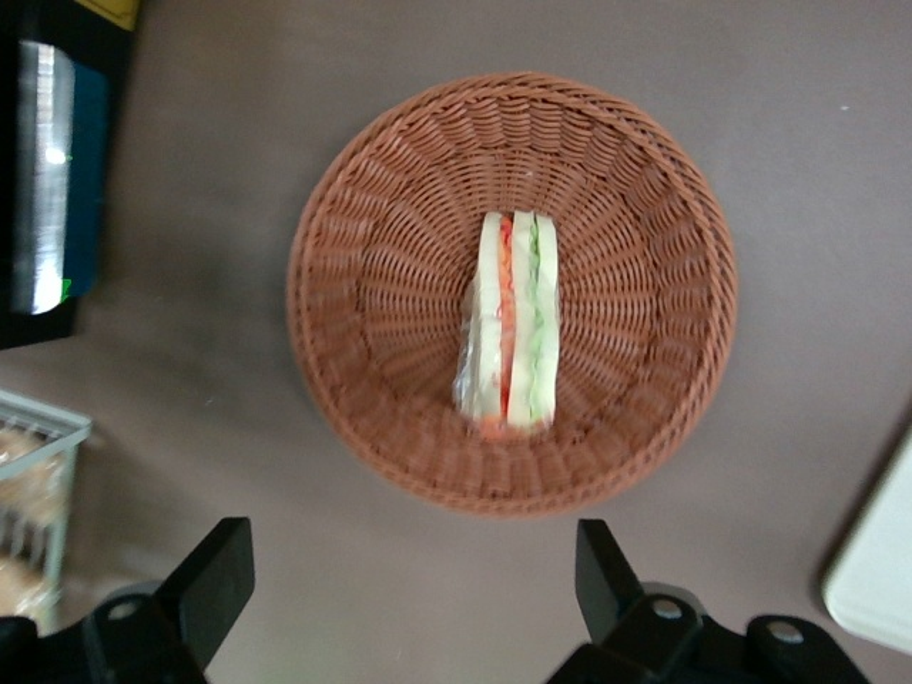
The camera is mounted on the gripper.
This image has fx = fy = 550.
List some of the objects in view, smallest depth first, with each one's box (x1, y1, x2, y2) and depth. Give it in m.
- black box: [0, 0, 140, 349], 0.308 m
- wrapped sandwich: [455, 211, 560, 439], 0.310 m
- brown wicker basket: [288, 73, 737, 516], 0.405 m
- white plastic tray: [824, 430, 912, 653], 0.425 m
- light gray wire basket: [0, 389, 91, 633], 0.448 m
- plastic-wrapped bread: [0, 428, 66, 526], 0.451 m

